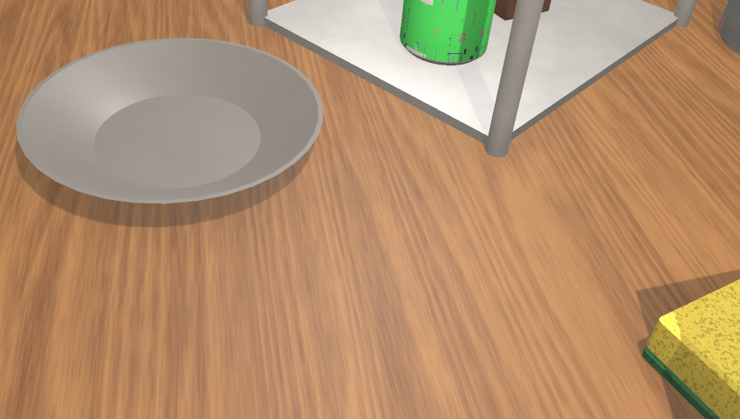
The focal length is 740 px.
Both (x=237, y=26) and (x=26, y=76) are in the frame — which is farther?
(x=237, y=26)

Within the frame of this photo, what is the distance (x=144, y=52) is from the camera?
496 mm

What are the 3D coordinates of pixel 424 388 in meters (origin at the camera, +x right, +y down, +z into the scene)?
(0.024, 0.080, 0.332)

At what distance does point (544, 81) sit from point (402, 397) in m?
0.292

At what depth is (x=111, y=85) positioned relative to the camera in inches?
18.84

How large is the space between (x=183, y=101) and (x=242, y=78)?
4.1 centimetres

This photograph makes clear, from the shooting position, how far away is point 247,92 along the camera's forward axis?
490 millimetres

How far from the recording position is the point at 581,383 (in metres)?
0.340

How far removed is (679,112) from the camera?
529mm

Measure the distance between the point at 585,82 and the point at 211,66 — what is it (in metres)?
0.266

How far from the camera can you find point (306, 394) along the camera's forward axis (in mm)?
325

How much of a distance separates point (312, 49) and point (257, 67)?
0.236 ft

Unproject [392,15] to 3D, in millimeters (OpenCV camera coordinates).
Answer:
(18, -156, 596)

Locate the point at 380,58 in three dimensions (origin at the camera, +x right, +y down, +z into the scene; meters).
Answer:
(0.008, -0.110, 0.541)

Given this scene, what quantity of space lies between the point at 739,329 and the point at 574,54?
291mm

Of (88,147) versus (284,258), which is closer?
(284,258)

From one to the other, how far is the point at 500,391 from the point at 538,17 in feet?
0.678

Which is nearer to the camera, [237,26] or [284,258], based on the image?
[284,258]

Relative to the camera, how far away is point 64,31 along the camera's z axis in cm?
55.1

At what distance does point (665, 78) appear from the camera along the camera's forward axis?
56.6cm

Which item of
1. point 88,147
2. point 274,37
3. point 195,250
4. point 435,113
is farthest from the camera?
point 274,37

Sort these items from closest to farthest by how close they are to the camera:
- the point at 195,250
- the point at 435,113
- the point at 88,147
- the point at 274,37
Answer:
1. the point at 195,250
2. the point at 88,147
3. the point at 435,113
4. the point at 274,37

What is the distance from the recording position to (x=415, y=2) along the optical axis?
1.702ft
